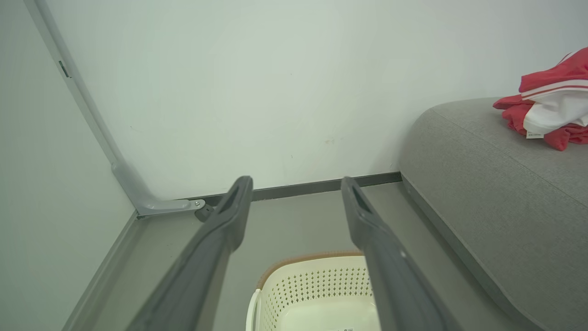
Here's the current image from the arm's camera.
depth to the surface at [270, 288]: 46.2 centimetres.
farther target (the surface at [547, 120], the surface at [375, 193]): The surface at [375, 193].
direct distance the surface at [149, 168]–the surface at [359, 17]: 74.0 centimetres.
